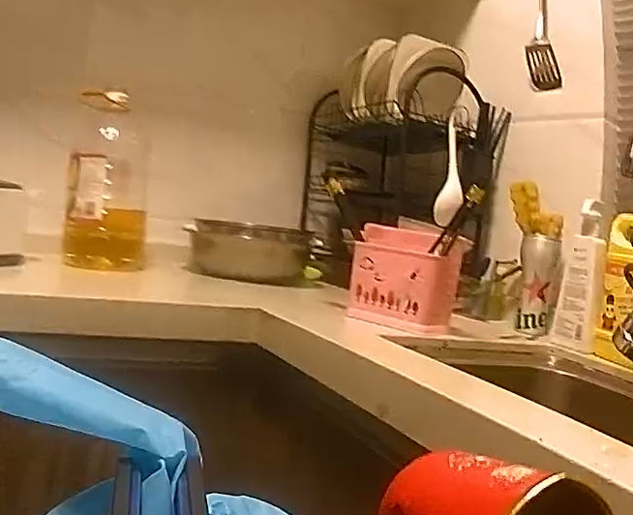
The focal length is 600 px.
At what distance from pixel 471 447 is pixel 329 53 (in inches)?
49.36

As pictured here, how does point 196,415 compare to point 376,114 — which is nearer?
point 196,415

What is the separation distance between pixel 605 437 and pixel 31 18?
128.8 centimetres

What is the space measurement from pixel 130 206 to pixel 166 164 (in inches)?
10.06

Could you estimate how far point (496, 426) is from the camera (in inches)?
16.20

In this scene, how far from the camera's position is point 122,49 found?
4.088ft

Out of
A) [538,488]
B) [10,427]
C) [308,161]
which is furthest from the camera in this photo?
[308,161]

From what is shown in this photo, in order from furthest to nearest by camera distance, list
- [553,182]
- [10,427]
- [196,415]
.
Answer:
[553,182]
[196,415]
[10,427]

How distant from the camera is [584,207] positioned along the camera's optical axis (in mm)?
910

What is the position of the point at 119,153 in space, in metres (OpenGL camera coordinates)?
(-0.355, 0.198, -1.056)

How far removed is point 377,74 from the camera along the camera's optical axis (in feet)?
3.955

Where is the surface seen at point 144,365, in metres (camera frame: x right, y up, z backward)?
(-0.228, -0.144, -0.767)

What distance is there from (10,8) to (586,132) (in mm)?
1195

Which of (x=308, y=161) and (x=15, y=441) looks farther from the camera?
(x=308, y=161)

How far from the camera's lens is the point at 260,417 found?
0.819 meters

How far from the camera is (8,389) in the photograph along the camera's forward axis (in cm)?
10.9

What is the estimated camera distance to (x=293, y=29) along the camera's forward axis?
1.441 metres

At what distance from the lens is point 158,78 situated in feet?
4.234

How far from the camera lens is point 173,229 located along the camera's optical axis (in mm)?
1328

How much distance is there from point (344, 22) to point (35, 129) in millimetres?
830

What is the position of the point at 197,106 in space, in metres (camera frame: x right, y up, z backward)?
(-0.260, 0.354, -1.341)

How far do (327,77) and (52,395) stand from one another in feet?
4.829

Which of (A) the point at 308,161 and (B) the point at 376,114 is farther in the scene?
(A) the point at 308,161
